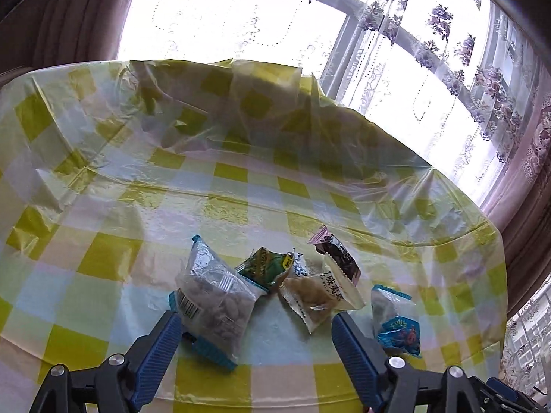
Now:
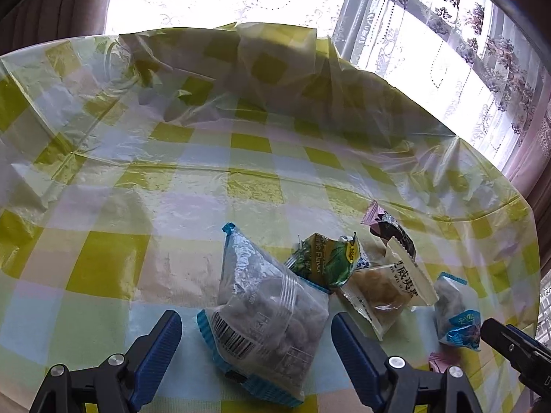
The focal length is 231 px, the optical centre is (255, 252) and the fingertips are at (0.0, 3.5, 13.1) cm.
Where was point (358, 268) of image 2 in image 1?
[296, 276]
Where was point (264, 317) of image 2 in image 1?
[206, 292]
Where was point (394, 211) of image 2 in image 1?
[349, 235]
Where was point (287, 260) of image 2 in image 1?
[239, 266]
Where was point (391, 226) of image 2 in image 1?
[333, 246]
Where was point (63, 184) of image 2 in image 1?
[77, 193]
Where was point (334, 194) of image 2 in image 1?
[293, 219]
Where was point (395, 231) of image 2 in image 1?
[337, 250]
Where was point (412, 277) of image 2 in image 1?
[340, 284]
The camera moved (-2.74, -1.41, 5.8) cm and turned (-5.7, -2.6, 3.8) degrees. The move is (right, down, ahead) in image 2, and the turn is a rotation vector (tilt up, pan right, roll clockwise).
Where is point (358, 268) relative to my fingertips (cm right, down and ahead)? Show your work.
Same point in image 1: (296, 276)
Lens distortion: too large to triangulate
Depth by eye ≈ 16.5 cm
Right of the camera ≈ 7.9 cm
Down from the camera ≈ 1.2 cm
From the fingertips = (right, down, depth) - fingertips = (7.9, 1.2, 16.5) - (0.0, 3.5, 13.1) = (7.9, -2.3, 3.4) cm
Is that point where the fingertips would close? no
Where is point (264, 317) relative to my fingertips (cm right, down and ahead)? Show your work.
Same point in image 1: (206, 292)
Lens distortion: small
Without the rotation = (206, 292) rotated by (5.7, 2.6, -3.8) degrees = (219, 271)
Disparity in y = 271 - 317 = -46 px
Pixels from centre = 271 - 252 = 19 px
Depth = (focal length * move down - pixels from centre * move ahead) / disparity = (231 * (-1.41) - 19 * 5.8) / (-46) = (-325.71 - 110.2) / (-46) = -435.91 / (-46) = 9.5 cm
Right of the camera = (x - centre x) * depth / focal length = (264 - 255) * 9.5 / 231 = 0.4 cm
Down from the camera = (y - centre y) * depth / focal length = (317 - 252) * 9.5 / 231 = 2.7 cm
From the fingertips = (right, down, depth) - fingertips = (0.4, 2.7, 9.5) - (0.0, 3.5, 13.1) = (0.4, -0.8, -3.6) cm
Is that point where the fingertips would close? maybe
